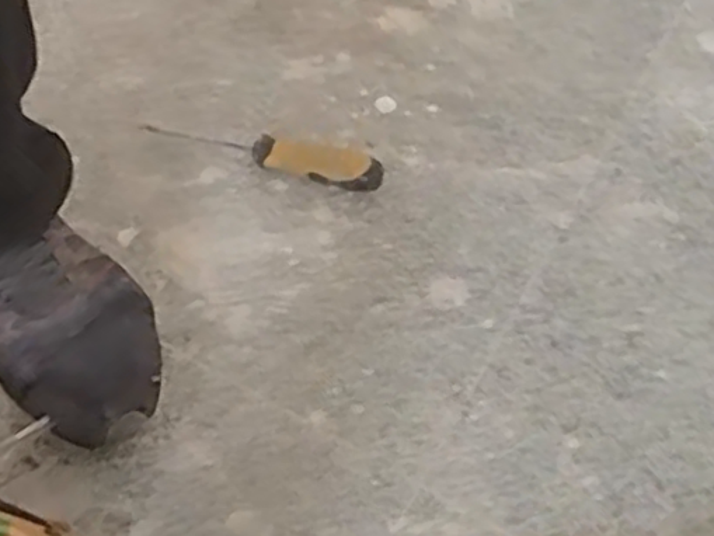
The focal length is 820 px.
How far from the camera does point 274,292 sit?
0.615 metres

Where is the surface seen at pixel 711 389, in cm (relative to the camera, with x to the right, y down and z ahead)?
(24.6, 8.4, 56.3)

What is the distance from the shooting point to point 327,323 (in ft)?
1.967

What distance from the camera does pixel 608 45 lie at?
2.448 feet

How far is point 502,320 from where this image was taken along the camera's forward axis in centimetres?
59.7

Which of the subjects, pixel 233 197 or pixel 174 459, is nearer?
pixel 174 459

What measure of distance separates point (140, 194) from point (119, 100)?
11.0 cm

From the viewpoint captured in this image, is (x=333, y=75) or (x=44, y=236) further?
(x=333, y=75)

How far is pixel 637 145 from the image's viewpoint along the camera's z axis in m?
0.683

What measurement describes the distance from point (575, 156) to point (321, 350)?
271mm

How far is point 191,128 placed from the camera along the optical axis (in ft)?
2.303

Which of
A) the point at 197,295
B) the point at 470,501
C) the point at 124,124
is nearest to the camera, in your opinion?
the point at 470,501

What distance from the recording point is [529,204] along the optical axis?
656 mm

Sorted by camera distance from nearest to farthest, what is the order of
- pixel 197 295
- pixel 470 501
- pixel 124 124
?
pixel 470 501, pixel 197 295, pixel 124 124

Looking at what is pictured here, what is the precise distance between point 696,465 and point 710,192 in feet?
0.762

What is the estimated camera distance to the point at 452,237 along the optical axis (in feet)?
2.094

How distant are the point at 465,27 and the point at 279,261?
30.3cm

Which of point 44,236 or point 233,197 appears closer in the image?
point 44,236

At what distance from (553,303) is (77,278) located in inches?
13.28

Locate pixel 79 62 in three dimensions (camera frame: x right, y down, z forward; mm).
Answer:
(-254, -188, 755)

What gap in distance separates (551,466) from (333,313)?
18.7 cm

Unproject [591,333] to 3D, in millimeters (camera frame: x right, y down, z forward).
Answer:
(169, 47, 587)

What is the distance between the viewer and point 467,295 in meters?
0.610
